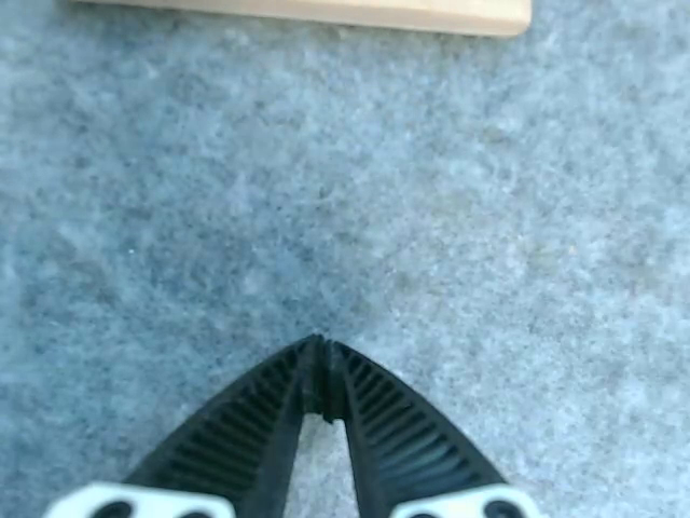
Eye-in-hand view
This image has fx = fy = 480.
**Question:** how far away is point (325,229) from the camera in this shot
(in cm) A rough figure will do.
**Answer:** ~13 cm

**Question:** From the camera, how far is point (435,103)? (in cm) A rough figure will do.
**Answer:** ~13 cm

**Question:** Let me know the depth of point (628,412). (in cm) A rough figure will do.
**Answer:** ~14 cm

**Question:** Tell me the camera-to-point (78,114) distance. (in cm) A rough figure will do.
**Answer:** ~12 cm

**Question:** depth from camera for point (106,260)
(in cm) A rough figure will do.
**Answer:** ~12 cm

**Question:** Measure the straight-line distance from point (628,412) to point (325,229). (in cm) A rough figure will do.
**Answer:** ~10 cm

